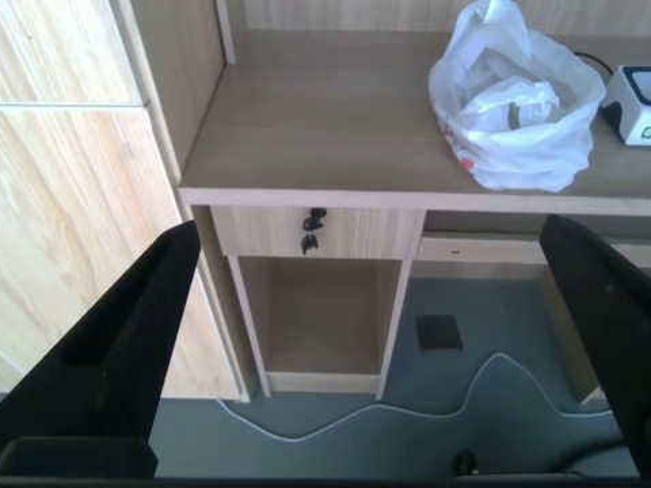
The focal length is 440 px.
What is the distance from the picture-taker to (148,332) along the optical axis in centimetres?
9.7

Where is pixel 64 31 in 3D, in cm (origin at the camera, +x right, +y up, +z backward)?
(-23.0, 18.7, -39.3)

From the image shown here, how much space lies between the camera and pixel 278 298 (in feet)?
3.332

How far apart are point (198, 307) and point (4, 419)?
63.4cm

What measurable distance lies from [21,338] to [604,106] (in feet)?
3.222

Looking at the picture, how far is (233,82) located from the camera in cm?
66.8

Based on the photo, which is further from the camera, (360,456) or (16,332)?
(360,456)

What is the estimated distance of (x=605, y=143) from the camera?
587 millimetres

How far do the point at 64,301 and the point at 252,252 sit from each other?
31.2cm

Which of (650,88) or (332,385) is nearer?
(650,88)

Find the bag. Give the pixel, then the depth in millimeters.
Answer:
[517,95], 469 millimeters

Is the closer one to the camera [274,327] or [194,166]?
[194,166]

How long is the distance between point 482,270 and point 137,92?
98.2cm

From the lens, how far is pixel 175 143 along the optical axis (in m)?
0.509

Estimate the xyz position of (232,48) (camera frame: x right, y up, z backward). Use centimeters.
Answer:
(-14.3, 30.1, -68.9)

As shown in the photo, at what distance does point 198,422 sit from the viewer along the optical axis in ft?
3.103

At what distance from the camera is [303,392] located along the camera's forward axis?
3.244 ft

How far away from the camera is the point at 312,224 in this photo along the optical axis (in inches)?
21.64
